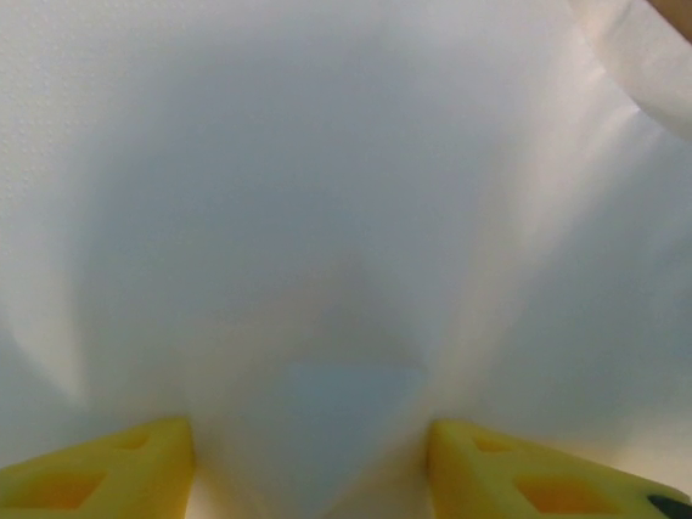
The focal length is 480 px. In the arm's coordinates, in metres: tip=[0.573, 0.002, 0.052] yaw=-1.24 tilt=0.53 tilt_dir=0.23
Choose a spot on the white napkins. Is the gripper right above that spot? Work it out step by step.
White napkins: pixel (303, 196)
Spot straight below the gripper: (309, 443)
Gap right in the picture ≈ -0.002 m
Gap up in the picture ≈ 0.046 m
Picture right, in the arm's axes = (cos(yaw), sin(yaw)) = (cos(-1.24), sin(-1.24)) = (0.325, -0.946)
Picture up, in the arm's axes = (-sin(yaw), cos(yaw)) = (0.946, 0.325)
Move = gap right · picture right + gap up · picture up = -0.002 · (0.325, -0.946) + 0.046 · (0.946, 0.325) = (0.043, 0.017) m
New position = tip + move = (0.573, 0.002) + (0.043, 0.017) = (0.616, 0.019) m
Length of the move = √(0.043² + 0.017²) = 0.046 m
Lined up (within 0.02 m)? 0.046 ≥ 0.02, so no
